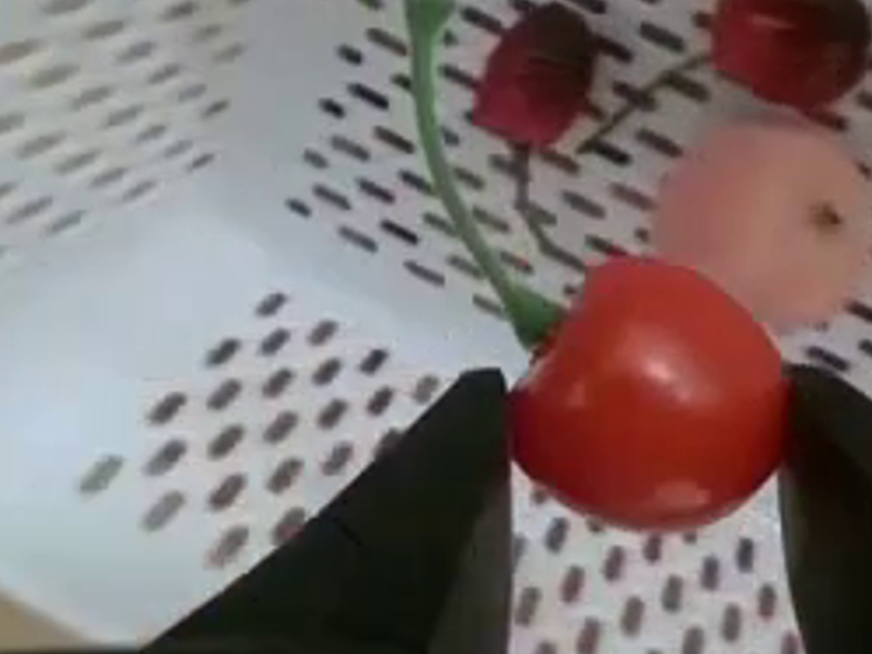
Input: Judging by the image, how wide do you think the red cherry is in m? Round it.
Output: About 0.02 metres.
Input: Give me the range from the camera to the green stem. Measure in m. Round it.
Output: About 0.20 metres.
